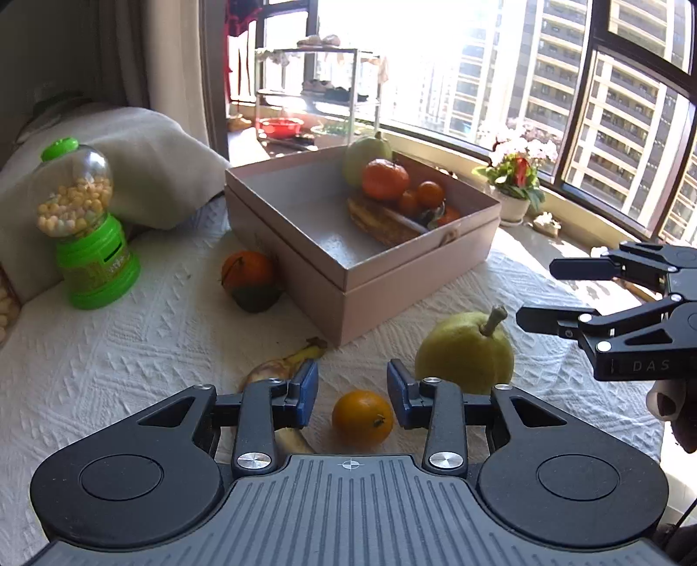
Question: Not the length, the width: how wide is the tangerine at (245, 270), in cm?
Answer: Somewhere near 4 centimetres.

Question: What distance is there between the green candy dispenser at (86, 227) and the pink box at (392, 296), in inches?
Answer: Around 10 inches, point to point.

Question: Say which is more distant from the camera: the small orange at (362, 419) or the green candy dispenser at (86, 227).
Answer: The green candy dispenser is further away.

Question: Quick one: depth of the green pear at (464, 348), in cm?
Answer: Estimated at 16 centimetres.

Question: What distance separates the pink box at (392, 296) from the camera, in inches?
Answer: Approximately 9 inches.

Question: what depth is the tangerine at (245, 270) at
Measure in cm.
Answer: I'd estimate 23 centimetres.

